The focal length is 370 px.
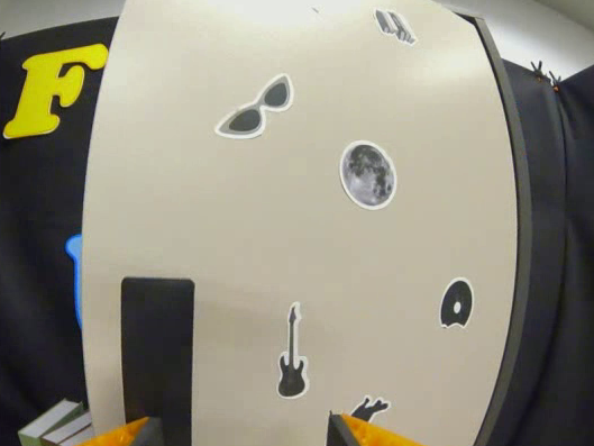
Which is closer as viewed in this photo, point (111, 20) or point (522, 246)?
point (522, 246)

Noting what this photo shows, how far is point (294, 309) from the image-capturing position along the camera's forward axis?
0.20 metres

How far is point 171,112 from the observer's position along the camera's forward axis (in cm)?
18.2

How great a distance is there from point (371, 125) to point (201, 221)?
5.32 inches

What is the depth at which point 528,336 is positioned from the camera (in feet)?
2.57

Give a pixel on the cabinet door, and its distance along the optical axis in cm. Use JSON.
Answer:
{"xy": [301, 301], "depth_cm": 20.4}

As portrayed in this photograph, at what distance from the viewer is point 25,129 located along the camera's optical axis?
0.60 meters

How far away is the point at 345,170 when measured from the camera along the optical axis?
223 millimetres

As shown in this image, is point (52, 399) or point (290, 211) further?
point (52, 399)

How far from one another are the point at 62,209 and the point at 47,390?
42.6cm

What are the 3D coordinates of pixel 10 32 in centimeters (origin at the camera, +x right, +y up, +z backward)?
(-72.0, 63.7, -61.4)

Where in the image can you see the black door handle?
(157, 391)

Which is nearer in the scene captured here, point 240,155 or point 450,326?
point 240,155

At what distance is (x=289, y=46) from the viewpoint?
21.6 centimetres

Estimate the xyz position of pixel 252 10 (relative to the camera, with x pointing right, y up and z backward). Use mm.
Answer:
(-23, 167, -209)

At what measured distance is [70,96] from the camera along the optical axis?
64.2 cm

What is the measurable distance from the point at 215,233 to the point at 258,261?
0.03 metres

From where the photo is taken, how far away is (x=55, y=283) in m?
0.57

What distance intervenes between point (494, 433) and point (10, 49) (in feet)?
5.69
